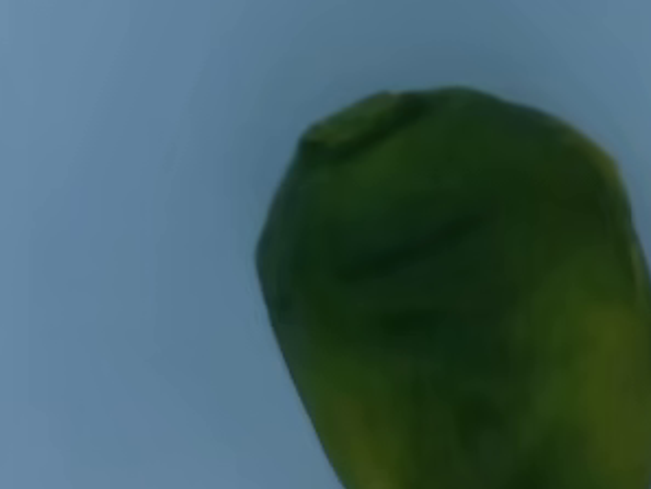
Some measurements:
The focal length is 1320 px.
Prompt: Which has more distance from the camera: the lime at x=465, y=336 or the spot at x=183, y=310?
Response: The spot at x=183, y=310

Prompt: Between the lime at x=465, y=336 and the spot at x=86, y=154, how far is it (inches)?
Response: ~3.4 in

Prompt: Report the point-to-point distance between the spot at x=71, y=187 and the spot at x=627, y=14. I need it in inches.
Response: ~4.6 in

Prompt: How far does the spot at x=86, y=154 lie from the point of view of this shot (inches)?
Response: ~9.8 in

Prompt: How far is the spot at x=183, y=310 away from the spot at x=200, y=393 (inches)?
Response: ~0.7 in

